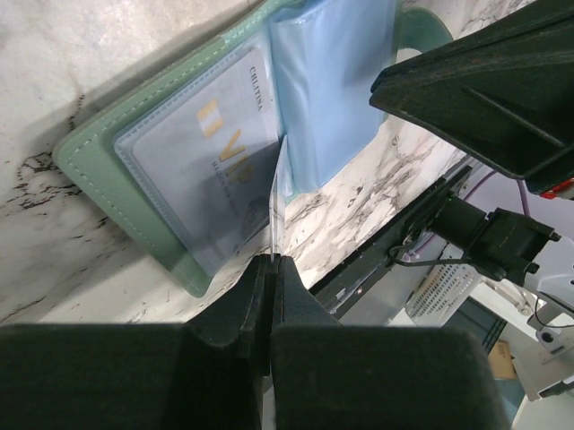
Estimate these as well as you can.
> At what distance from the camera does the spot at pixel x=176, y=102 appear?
10.1 cm.
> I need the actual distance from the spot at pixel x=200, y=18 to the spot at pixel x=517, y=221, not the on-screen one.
roughly 46.6 cm
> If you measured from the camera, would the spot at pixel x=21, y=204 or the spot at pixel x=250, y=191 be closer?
Should be the spot at pixel x=21, y=204.
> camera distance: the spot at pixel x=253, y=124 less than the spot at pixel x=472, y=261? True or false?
true
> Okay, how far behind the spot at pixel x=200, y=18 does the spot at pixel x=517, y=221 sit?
Roughly 33.8 cm farther from the camera.
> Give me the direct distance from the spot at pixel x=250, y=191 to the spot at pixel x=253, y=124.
Best guess: 3.3 cm.
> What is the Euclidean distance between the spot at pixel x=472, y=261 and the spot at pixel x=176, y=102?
Roughly 46.9 cm.
